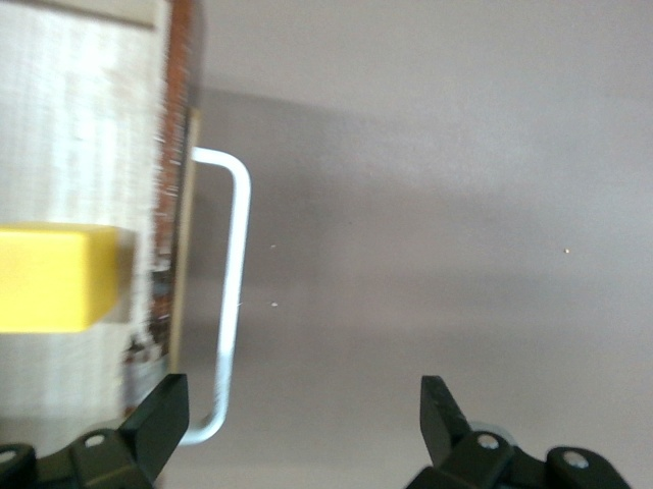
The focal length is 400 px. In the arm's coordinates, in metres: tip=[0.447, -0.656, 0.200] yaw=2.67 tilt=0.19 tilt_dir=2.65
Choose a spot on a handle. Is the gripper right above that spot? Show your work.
Handle: at (202, 430)
Where the gripper would land: (276, 295)
Gap right in the image ~ -0.052 m
Gap up in the image ~ -0.046 m
Image right, in the arm's axes = (cos(yaw), sin(yaw)) = (cos(2.67), sin(2.67)) = (-0.891, 0.454)
Image up, in the arm's axes = (-sin(yaw), cos(yaw)) = (-0.454, -0.891)
Move = gap right * image right + gap up * image up = -0.052 * (-0.891, 0.454) + (-0.046) * (-0.454, -0.891) = (0.067, 0.017) m
Target = tip + move = (0.447, -0.656) + (0.067, 0.017) = (0.514, -0.639) m
Distance to move = sqrt(0.067**2 + 0.017**2) = 0.069 m
Lined up (within 0.02 m)? 0.069 >= 0.02, so no
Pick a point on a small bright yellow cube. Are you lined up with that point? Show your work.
Small bright yellow cube: at (57, 267)
Where the gripper would land: (276, 295)
Gap right in the image ~ -0.110 m
Gap up in the image ~ 0.054 m
Image right, in the arm's axes = (cos(yaw), sin(yaw)) = (cos(2.67), sin(2.67)) = (-0.891, 0.454)
Image up, in the arm's axes = (-sin(yaw), cos(yaw)) = (-0.454, -0.891)
Move = gap right * image right + gap up * image up = -0.110 * (-0.891, 0.454) + 0.054 * (-0.454, -0.891) = (0.073, -0.098) m
Target = tip + move = (0.447, -0.656) + (0.073, -0.098) = (0.520, -0.754) m
Distance to move = sqrt(0.073**2 + (-0.098)**2) = 0.122 m
Lined up (within 0.02 m)? 0.122 >= 0.02, so no
